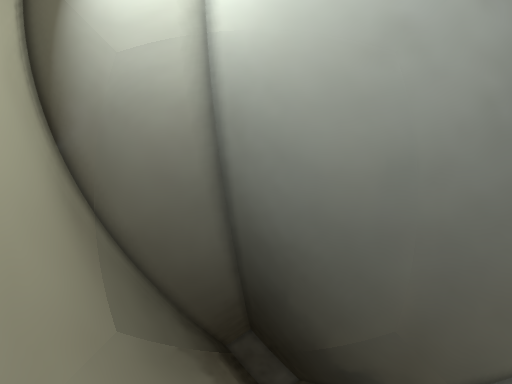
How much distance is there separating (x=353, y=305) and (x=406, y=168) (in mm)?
217

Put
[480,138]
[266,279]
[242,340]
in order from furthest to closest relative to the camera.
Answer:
[242,340], [266,279], [480,138]

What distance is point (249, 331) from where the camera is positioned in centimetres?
142.1

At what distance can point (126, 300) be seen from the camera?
0.210m

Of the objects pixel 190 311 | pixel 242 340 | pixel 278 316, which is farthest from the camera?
pixel 242 340

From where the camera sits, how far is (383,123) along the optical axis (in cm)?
12.5

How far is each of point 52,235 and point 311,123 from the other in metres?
0.256

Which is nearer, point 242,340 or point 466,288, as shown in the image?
point 466,288

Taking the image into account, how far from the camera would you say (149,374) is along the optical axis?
0.125 meters

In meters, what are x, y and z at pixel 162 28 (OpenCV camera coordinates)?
(-0.124, -0.217, 0.194)

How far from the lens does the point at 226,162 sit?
36.9 cm

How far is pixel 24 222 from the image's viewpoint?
76 millimetres

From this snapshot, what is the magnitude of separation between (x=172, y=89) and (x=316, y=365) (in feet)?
2.911

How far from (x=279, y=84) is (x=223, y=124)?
149 mm

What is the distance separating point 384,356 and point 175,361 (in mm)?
334

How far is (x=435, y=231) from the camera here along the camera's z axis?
0.385 ft

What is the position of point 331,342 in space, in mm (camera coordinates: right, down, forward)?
(168, 335, 352)

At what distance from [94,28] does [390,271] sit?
1.429 feet

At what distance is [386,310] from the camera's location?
0.623 ft

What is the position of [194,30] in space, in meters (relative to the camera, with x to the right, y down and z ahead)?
(-0.088, -0.230, 0.222)

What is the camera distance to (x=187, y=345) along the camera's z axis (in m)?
0.344

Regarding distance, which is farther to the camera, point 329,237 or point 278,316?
point 278,316
